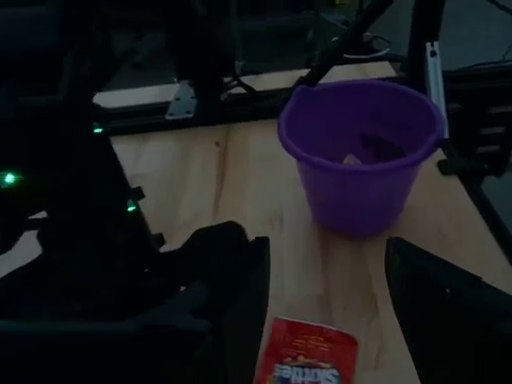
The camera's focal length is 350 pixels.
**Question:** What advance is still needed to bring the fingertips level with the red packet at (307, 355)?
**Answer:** 14.1 cm

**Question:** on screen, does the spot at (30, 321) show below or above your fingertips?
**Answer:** below

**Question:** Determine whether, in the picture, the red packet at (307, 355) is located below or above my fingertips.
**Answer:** below

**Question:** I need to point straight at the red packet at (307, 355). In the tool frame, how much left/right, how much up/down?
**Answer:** left by 0.4 cm / down by 18.2 cm

